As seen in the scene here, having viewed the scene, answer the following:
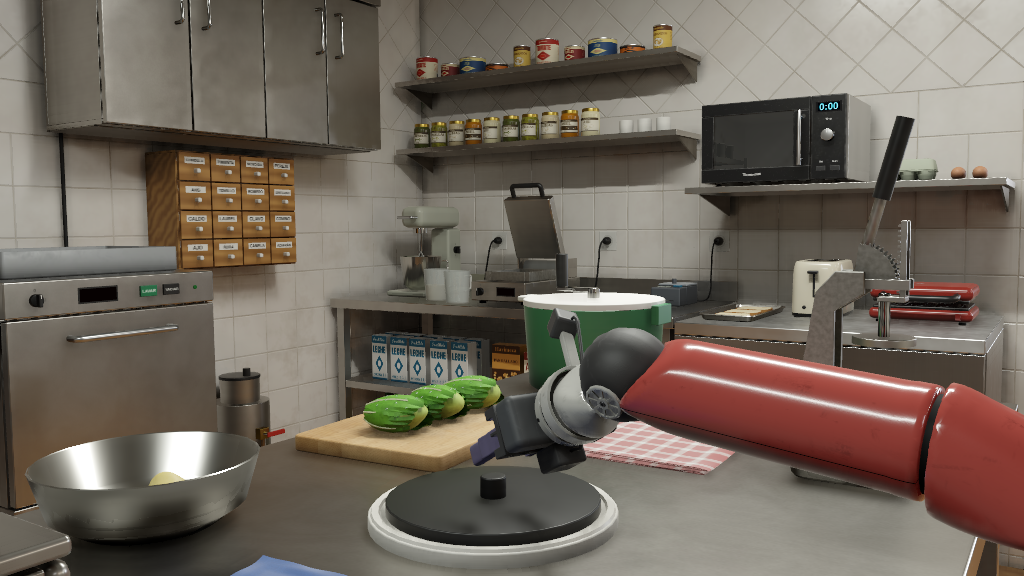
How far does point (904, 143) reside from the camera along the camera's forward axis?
1326mm

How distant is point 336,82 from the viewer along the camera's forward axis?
10.762 ft

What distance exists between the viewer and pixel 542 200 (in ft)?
11.36

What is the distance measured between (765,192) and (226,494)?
97.41 inches

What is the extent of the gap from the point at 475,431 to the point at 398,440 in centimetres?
11.3

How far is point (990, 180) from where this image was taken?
2523 millimetres

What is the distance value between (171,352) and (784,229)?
87.87 inches

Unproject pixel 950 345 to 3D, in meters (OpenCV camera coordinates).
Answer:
(1.213, 0.159, 2.358)

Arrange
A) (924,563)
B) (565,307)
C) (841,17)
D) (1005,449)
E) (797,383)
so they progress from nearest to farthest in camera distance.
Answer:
(1005,449), (797,383), (924,563), (565,307), (841,17)

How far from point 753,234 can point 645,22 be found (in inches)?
39.11

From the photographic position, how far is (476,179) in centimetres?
406.2

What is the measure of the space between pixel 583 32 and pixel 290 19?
1.28 meters

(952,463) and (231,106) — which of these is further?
(231,106)

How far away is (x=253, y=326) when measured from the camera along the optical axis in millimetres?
3396

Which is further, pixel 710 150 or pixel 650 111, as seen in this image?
pixel 650 111

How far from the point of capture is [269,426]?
319.3 centimetres

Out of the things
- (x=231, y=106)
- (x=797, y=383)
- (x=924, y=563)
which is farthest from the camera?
(x=231, y=106)

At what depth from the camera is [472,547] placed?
78.9 cm

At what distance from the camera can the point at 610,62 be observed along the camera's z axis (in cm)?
341.2

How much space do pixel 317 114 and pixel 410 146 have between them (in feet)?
3.23

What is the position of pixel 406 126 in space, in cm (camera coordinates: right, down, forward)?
(-51.1, -78.3, 413.0)

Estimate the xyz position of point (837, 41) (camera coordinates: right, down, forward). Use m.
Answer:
(1.195, -0.905, 3.129)

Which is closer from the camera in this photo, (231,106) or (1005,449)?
(1005,449)
